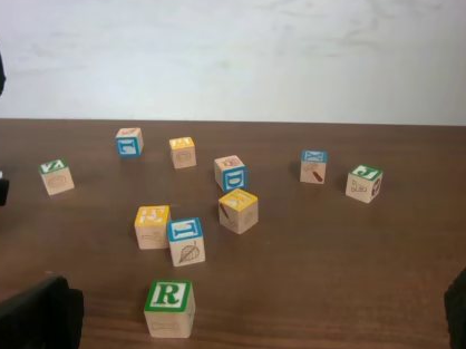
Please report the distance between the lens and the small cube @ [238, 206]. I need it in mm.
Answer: ~362 millimeters.
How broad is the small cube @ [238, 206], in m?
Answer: ~0.040 meters.
